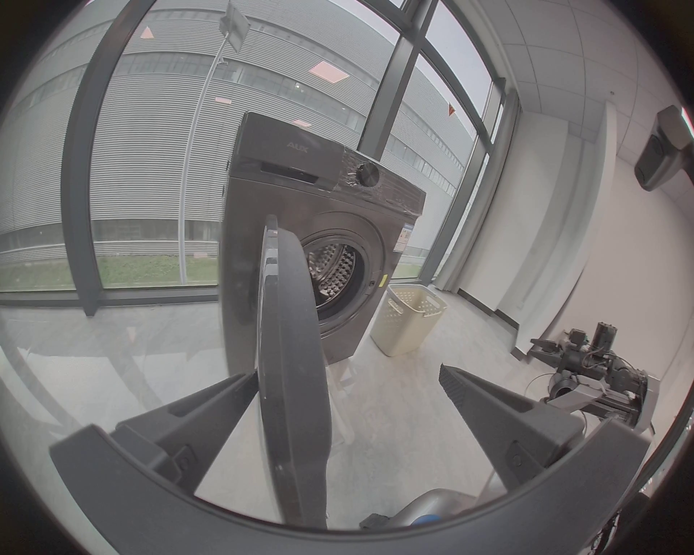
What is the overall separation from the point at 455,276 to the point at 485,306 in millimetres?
593

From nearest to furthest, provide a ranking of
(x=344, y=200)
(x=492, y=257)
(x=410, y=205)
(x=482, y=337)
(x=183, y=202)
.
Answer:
1. (x=344, y=200)
2. (x=410, y=205)
3. (x=183, y=202)
4. (x=482, y=337)
5. (x=492, y=257)

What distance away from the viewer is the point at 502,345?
4.913ft

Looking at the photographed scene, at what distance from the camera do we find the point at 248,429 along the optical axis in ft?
1.538

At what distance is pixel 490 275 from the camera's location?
2.062 meters

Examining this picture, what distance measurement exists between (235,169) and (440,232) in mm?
2222

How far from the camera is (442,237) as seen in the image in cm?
203.7

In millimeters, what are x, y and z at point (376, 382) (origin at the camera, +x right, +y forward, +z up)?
(147, 824, -511)

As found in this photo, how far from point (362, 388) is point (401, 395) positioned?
20.1 cm

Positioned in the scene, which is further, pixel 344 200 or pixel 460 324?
pixel 460 324

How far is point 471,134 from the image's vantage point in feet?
4.885

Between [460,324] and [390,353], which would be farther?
[460,324]

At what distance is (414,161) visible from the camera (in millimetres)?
1271

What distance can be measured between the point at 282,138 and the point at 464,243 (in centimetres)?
236.2

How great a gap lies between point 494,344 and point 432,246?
1.284 metres

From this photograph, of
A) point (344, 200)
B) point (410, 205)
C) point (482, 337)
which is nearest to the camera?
point (344, 200)

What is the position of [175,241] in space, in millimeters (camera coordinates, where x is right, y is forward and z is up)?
(-853, 733, 173)

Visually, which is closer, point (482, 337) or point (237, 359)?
point (237, 359)

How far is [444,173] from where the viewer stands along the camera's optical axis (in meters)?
1.557

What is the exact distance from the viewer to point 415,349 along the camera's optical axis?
1.125 metres

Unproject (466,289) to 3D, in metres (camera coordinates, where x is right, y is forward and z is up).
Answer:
(1.659, 2.317, -0.188)

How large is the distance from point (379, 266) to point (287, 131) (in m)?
0.489

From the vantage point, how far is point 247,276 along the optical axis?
38.7 centimetres
